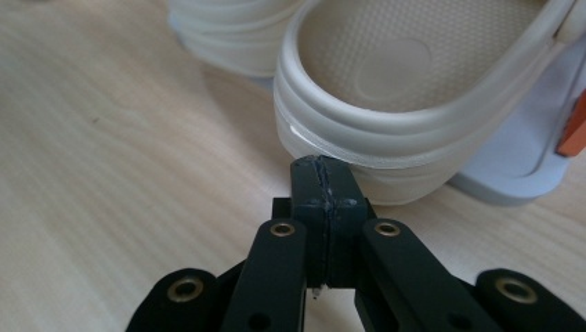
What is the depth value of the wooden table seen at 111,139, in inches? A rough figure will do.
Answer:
7 in
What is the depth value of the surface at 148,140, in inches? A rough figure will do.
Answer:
7 in
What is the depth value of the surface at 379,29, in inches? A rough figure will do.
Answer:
5 in
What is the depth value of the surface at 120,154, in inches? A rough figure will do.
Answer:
7 in
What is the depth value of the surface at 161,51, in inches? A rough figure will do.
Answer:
8 in
